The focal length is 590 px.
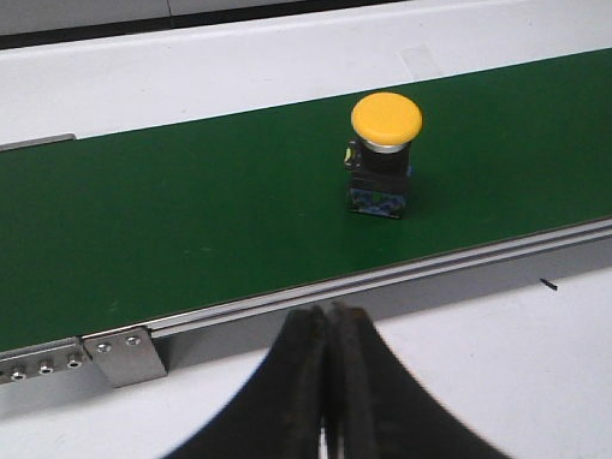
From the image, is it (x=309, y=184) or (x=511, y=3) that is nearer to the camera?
(x=309, y=184)

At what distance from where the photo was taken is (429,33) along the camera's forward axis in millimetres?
587

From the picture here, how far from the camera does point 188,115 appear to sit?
1.706 ft

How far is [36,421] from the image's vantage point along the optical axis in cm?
37.0

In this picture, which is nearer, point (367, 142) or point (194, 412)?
point (367, 142)

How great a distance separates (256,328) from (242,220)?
81mm

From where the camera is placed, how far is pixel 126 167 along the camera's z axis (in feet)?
1.293

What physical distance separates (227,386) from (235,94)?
27.1 cm

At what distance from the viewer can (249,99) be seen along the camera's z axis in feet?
1.748

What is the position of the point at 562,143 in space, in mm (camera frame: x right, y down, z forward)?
(178, -60, 404)

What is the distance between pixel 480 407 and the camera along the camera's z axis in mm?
372

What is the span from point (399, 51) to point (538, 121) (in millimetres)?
197

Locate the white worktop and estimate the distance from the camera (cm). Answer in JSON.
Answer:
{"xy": [541, 371], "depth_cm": 38.4}

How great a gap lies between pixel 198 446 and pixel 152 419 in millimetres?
323

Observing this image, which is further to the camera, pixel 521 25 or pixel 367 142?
pixel 521 25

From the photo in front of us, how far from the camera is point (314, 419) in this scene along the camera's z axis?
0.082m

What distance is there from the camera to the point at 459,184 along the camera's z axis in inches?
15.11

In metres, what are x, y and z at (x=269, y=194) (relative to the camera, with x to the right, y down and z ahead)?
(-0.023, -0.023, 0.381)
